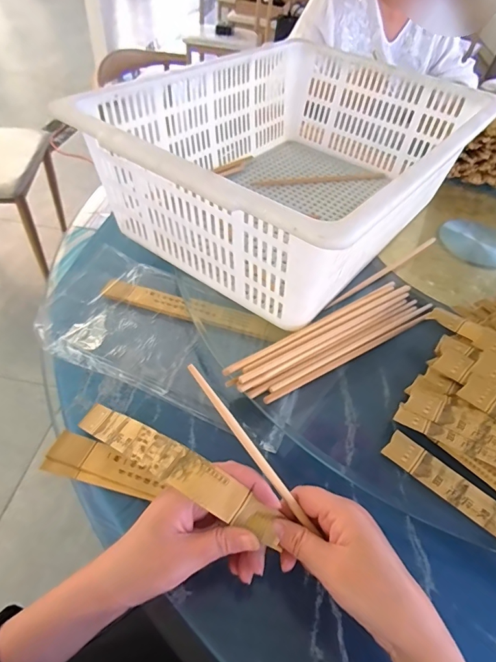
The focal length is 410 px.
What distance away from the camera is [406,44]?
0.988 metres

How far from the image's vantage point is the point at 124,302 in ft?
1.711

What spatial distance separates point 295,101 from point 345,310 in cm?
46.4

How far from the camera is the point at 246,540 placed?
291mm

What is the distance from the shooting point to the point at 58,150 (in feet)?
6.411

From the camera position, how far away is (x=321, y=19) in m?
0.914

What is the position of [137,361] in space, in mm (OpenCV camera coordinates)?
(-128, 36, 475)

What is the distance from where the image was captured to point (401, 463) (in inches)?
14.49

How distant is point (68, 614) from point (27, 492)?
2.960 ft

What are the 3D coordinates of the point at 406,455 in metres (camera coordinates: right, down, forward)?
(0.147, 0.115, 0.370)

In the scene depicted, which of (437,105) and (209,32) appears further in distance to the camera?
(209,32)

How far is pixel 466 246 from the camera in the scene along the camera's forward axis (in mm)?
624

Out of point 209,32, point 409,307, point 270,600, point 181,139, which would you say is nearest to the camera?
point 270,600

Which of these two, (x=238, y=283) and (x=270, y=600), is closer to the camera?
(x=270, y=600)

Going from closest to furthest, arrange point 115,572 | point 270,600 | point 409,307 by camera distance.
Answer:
point 115,572
point 270,600
point 409,307

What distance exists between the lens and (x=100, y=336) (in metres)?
0.487

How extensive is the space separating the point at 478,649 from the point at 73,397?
0.435 m

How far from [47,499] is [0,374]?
49.9cm

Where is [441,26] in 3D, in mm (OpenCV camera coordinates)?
(454, -711, 959)

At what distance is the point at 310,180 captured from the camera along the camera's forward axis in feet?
2.283

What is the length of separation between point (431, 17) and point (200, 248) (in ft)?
3.026

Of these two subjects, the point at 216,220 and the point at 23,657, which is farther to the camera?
the point at 216,220

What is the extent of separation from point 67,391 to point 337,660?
35.6cm
